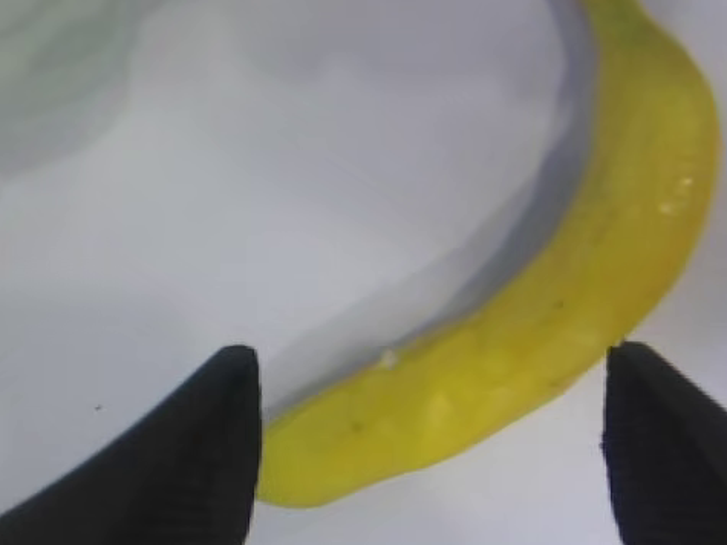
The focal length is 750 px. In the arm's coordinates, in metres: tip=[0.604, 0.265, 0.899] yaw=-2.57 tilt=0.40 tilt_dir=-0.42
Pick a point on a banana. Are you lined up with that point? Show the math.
Banana: pixel (466, 380)
Spot straight below the gripper: (502, 296)
Error right in the picture ≈ -0.009 m
Error up in the picture ≈ -0.023 m
Picture right, in the arm's axes = (cos(yaw), sin(yaw)) = (cos(-2.57), sin(-2.57)) = (-0.841, -0.541)
Picture up, in the arm's axes = (-sin(yaw), cos(yaw)) = (0.541, -0.841)
Move = error right × picture right + error up × picture up = -0.009 × (-0.841, -0.541) + (-0.023) × (0.541, -0.841) = (-0.005, 0.024) m
New position = tip + move = (0.604, 0.265) + (-0.005, 0.024) = (0.599, 0.289) m
Distance to move = √((-0.005)² + 0.024²) = 0.025 m
Lined up (within 0.02 m)? 0.025 ≥ 0.02, so no
